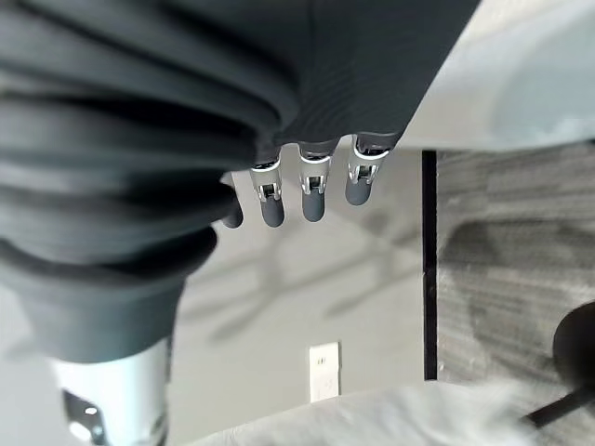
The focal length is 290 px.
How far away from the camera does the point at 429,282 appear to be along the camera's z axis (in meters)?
0.84

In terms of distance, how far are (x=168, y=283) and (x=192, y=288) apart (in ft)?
1.98

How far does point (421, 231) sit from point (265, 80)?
2.918 ft

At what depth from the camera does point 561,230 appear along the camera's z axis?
574 mm

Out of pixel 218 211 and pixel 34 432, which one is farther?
pixel 34 432

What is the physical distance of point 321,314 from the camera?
78.5 cm

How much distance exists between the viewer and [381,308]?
859mm

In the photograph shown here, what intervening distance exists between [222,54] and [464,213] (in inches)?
33.26

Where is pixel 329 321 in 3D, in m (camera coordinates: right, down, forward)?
(0.126, 0.229, 0.801)

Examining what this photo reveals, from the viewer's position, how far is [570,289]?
1.835 ft

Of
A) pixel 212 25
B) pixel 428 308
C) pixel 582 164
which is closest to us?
pixel 212 25

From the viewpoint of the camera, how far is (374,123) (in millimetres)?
89

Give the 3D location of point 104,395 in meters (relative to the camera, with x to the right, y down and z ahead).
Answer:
(-0.050, 0.044, 0.082)

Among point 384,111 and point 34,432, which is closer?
point 384,111

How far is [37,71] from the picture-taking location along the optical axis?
0.136ft

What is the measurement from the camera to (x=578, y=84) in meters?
0.25

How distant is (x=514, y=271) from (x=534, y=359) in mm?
185

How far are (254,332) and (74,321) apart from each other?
689 millimetres

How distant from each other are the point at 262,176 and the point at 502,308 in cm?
73.9

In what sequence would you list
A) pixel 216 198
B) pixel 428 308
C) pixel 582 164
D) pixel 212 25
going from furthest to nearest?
pixel 428 308, pixel 582 164, pixel 216 198, pixel 212 25

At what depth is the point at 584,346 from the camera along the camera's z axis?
1.716ft

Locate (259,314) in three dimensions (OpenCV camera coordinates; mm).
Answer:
(-58, 189, 716)

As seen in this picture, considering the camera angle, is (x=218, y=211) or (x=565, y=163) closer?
(x=218, y=211)
